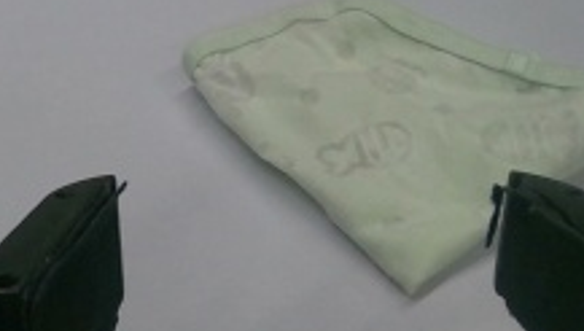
camera to the cloth at (x=407, y=125) distance pls
Answer in cm. Answer in a sentence. If it isn't there, say "NOT_FOUND".
=> From the viewpoint of this photo, the cloth at (x=407, y=125) is 21.6 centimetres away.
Straight-line distance, point (x=402, y=33) to point (x=92, y=33) in cm? Answer in a sentence.
=> The straight-line distance between point (x=402, y=33) and point (x=92, y=33) is 14.9 centimetres.
Let me know the depth of point (x=343, y=259). Answer in cm. Answer in a sentence.
=> The distance between the lens and point (x=343, y=259) is 19.7 centimetres.
